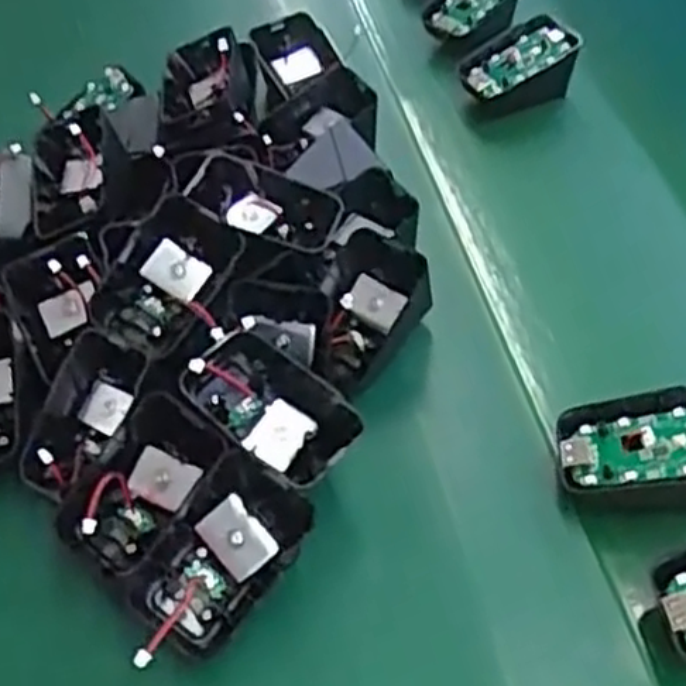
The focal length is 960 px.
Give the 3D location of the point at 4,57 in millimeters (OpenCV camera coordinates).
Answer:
(-330, -279, 932)

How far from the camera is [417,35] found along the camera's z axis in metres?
0.674

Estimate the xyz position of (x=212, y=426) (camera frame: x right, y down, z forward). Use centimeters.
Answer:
(-5.0, 3.2, 37.1)

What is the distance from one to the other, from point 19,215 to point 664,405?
0.332 meters

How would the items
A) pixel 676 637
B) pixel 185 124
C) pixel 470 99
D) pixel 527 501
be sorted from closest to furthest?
pixel 676 637 → pixel 527 501 → pixel 185 124 → pixel 470 99

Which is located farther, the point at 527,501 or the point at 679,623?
the point at 527,501

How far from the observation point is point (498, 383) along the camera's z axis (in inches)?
17.35

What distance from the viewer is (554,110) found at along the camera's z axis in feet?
1.893

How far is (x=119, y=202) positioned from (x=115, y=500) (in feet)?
0.508

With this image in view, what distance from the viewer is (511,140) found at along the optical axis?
0.572 metres

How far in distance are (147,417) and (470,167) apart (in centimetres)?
27.0

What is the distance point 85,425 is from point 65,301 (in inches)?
2.74

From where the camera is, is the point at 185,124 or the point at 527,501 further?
the point at 185,124

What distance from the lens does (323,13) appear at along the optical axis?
799 millimetres

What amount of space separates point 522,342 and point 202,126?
7.97 inches

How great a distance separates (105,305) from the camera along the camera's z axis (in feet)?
1.379

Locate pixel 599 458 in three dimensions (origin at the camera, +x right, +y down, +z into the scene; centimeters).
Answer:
(10.4, 4.7, 39.1)

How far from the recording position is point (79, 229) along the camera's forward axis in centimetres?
45.8

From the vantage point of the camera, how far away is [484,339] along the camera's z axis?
0.456m

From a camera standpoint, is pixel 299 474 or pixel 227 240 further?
pixel 227 240

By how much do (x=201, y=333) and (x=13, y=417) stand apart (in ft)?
0.297

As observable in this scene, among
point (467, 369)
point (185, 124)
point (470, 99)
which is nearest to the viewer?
point (467, 369)

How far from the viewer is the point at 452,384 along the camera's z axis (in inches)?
17.66
